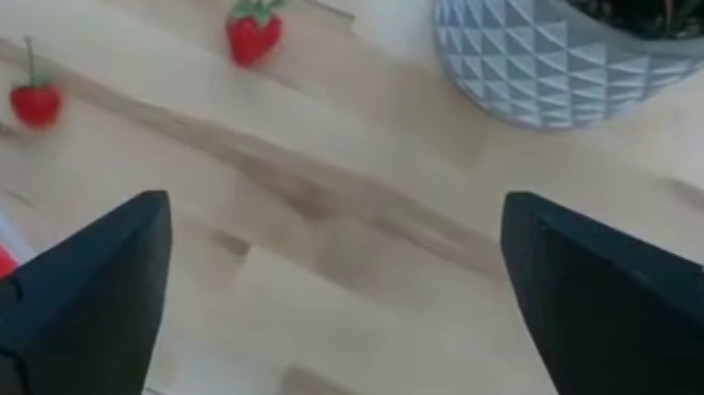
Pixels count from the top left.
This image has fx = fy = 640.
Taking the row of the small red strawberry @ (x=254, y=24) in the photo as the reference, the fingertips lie below it.
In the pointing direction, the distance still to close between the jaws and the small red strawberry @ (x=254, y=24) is 25 cm.
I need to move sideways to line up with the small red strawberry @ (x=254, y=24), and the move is 3 cm left.
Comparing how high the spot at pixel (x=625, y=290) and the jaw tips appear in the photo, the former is lower.
